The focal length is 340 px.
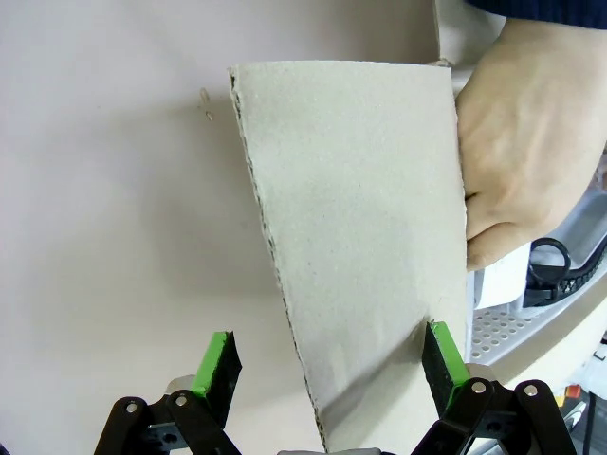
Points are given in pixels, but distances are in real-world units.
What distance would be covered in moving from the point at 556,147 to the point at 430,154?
0.068 metres

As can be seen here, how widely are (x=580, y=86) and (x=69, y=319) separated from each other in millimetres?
351

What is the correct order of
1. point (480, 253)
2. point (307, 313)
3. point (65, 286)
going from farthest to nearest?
point (65, 286)
point (480, 253)
point (307, 313)

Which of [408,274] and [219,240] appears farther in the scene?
[219,240]

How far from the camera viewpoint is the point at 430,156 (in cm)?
12.8

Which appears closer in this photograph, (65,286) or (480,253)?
(480,253)

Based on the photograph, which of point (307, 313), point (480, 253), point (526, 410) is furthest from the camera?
point (480, 253)

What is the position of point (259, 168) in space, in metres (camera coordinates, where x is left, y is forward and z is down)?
(0.013, 0.098, -0.019)

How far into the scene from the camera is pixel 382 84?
11.1 centimetres

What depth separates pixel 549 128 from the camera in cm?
12.4

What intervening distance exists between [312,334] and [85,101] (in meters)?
0.202

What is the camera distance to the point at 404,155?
0.399 ft

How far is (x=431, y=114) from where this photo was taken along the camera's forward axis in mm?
125

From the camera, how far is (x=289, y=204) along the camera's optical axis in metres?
0.103

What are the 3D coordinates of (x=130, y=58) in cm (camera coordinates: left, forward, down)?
(11.4, 18.6, -11.5)

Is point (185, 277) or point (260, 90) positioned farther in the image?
point (185, 277)

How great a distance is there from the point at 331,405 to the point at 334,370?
1.8 centimetres

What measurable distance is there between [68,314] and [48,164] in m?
0.112

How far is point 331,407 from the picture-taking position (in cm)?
12.8

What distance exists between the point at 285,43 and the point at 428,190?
0.508 ft

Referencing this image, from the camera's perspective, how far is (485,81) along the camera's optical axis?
13.7cm

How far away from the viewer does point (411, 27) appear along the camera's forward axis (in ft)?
0.778

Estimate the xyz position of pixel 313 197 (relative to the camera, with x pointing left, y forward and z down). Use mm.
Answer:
(-3, 107, -11)
